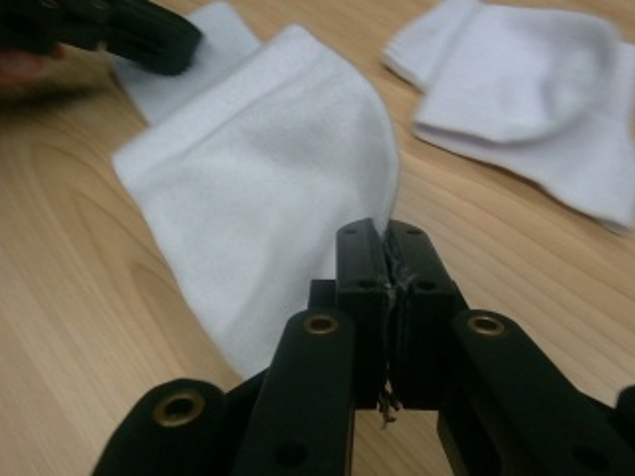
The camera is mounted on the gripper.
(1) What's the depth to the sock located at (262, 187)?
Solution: Around 5.7 in.
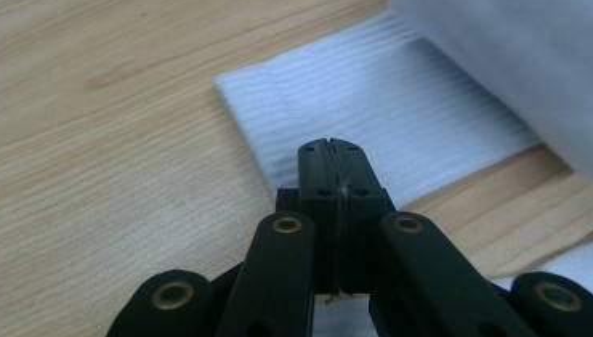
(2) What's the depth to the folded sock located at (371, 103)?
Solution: Around 4.5 in.
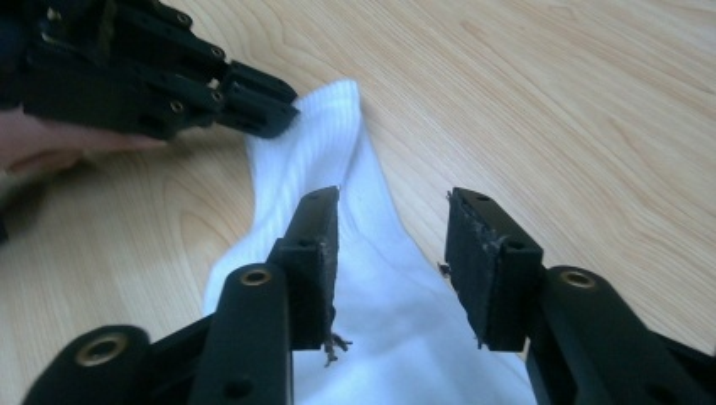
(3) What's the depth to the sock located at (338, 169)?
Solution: Around 8.0 in.
